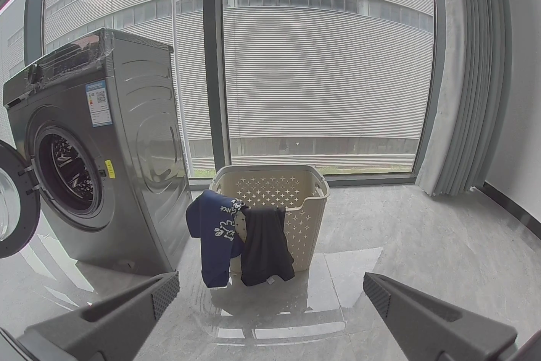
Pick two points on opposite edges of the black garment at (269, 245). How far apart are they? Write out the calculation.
True span ≈ 13.1 cm
Edge pixels: (244, 247), (286, 244)
Span in the image = √((286 − 244)² + (247 − 244)²) = 42 px
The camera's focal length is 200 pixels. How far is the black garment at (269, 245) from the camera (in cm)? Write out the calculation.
Distance from the camera = focal length × true span / span in the image = 200 × 13.1 / 42 = 62.4 cm
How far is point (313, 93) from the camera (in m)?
1.14
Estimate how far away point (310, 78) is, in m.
1.10
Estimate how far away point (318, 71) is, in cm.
108.5
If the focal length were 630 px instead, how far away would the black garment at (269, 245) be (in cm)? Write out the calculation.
Distance from the camera = focal length × true span / span in the image = 630 × 13.1 / 42 = 196.5 cm
